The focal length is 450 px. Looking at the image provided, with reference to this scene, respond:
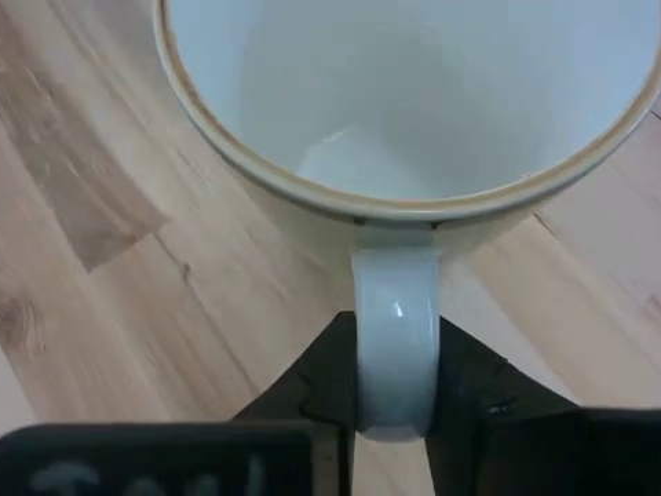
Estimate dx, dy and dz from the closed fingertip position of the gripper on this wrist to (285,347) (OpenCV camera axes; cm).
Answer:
(-2.9, 2.1, 7.1)

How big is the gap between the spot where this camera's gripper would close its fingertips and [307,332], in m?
0.077

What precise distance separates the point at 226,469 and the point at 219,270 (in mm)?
158

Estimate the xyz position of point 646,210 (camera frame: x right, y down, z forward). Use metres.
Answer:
(0.137, -0.016, 0.192)

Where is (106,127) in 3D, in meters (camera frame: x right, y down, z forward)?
(-0.105, -0.057, 0.210)

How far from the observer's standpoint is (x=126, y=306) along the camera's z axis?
7.33 inches

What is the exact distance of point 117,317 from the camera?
0.185 metres

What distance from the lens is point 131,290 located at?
0.188 m

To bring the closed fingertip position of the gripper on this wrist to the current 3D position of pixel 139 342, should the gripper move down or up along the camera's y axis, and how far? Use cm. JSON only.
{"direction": "down", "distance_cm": 1.9}

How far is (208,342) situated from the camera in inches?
7.13

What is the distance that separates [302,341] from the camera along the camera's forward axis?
0.592 feet

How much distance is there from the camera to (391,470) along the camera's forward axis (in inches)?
6.55

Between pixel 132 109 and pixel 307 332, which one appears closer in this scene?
pixel 307 332

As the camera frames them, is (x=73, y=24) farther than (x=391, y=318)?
Yes

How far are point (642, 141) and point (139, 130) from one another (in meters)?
0.231

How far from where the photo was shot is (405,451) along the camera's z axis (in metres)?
0.168

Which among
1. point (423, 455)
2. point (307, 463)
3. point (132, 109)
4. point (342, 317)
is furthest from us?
point (132, 109)

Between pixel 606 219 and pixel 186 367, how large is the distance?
0.187 meters

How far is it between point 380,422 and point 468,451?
0.071 ft

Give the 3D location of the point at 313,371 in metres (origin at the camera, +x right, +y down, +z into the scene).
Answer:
(-0.003, 0.020, 0.073)

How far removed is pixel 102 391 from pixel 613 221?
0.733 feet

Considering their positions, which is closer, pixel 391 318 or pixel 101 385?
pixel 391 318

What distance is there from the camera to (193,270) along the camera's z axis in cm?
19.0

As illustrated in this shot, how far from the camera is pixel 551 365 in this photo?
6.89 inches

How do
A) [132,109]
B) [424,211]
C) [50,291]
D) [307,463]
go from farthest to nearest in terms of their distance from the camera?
[132,109]
[50,291]
[424,211]
[307,463]

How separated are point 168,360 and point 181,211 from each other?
0.064 metres

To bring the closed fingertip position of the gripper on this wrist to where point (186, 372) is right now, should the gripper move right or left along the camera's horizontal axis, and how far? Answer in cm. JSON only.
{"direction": "left", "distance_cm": 6.8}
